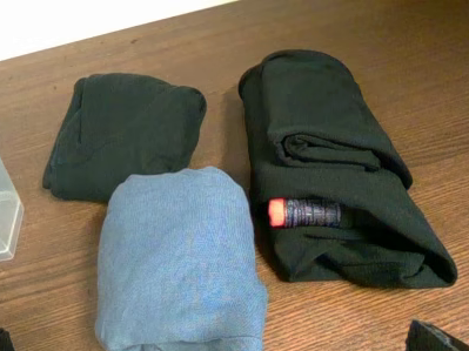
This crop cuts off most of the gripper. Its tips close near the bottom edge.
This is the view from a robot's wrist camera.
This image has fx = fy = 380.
Q1. Before approaching the dark folded cloth near (x=121, y=134), how far must I move horizontally and vertically to be lined up?
A) left: 2.3 inches, then up: 0.0 inches B) right: 2.3 inches, then up: 0.0 inches
A1. A

Q2. What's the spacing between the jaw tips and the small red-tipped tag near (x=275, y=211)?
A) 6.5 inches B) 10.2 inches
A2. A

Q3. How far in front of the tool tip does the dark folded cloth near (x=121, y=134) sit along the approach axis, ignoring sideways offset?
A) 0.8 inches B) 1.8 inches C) 8.8 inches D) 4.0 inches
A3. C

Q4. Distance the end effector must still advance to draw even with the folded light-blue cloth near (x=174, y=270)?
A) 2.1 inches B) 3.6 inches
A4. B

Q5. How far must I translate sideways so my jaws align with the folded light-blue cloth near (x=174, y=270)?
A5. Left: 0.4 inches.

